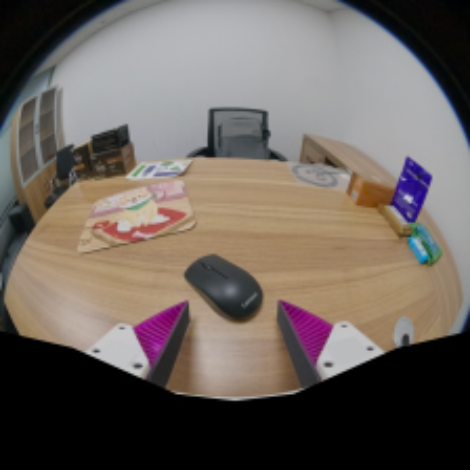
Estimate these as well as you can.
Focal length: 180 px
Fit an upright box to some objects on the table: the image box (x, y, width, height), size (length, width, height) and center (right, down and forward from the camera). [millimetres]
1. black computer mouse: [185, 254, 77, 65], [100, 55, 33], [-13, 64, 220] mm

